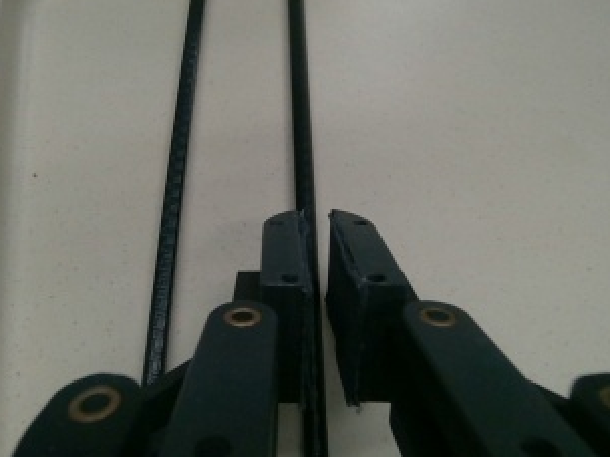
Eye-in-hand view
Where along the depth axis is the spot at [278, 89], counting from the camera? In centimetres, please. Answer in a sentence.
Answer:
The z-distance from the camera to the spot at [278, 89] is 15.5 centimetres.
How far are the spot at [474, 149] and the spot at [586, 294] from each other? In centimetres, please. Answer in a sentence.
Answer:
The distance separating the spot at [474, 149] and the spot at [586, 294] is roughly 5.5 centimetres.
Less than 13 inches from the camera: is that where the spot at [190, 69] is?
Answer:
Yes
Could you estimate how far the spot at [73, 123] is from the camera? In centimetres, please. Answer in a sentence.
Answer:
The spot at [73, 123] appears at a camera distance of 13.4 centimetres.
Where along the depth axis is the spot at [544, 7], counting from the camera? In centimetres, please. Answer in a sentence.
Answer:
Looking through the camera, the spot at [544, 7] is about 20.6 centimetres away.
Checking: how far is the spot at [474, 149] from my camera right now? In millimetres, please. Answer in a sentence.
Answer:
Seen from the camera, the spot at [474, 149] lies at a depth of 151 millimetres.
